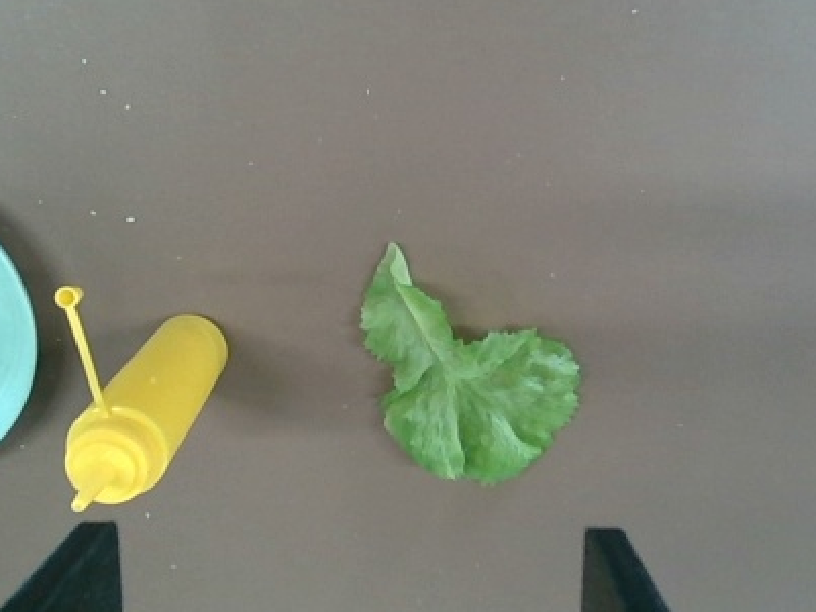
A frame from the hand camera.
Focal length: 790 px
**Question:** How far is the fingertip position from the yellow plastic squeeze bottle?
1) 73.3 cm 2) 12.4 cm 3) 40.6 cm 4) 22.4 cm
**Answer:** 4) 22.4 cm

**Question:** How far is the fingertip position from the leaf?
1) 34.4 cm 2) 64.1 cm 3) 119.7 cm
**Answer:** 1) 34.4 cm

